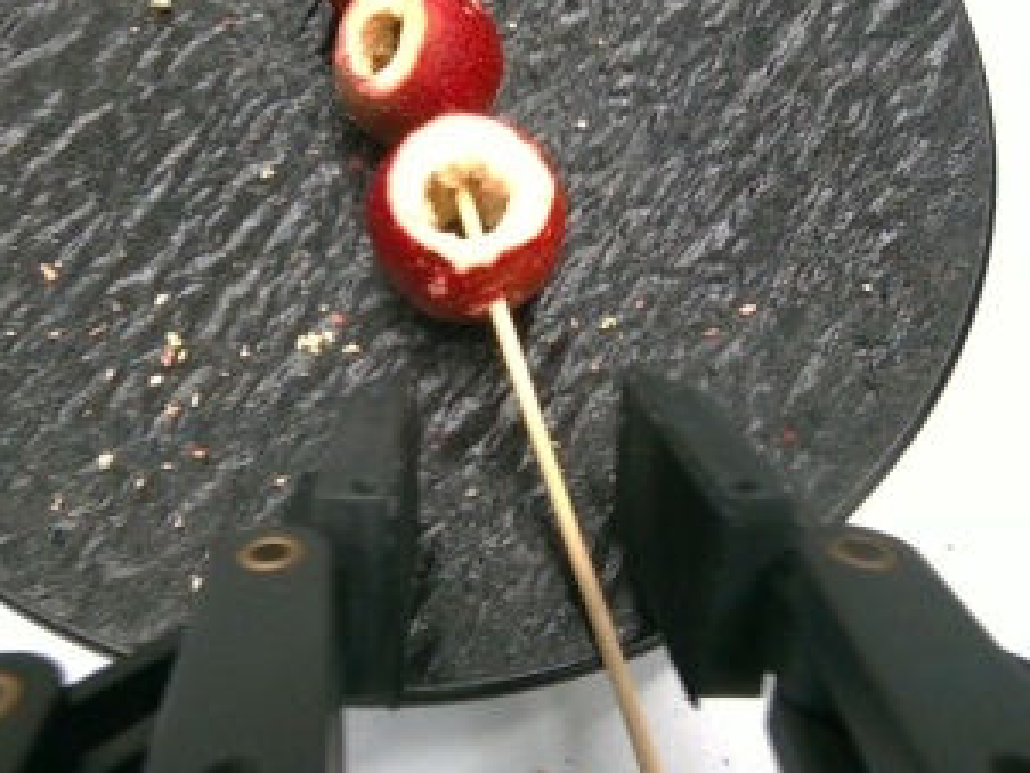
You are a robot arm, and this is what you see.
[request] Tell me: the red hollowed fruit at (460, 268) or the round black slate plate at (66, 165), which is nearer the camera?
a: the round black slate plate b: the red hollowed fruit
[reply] b
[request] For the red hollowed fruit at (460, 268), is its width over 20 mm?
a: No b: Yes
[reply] b
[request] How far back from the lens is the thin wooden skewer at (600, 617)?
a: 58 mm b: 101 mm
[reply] b
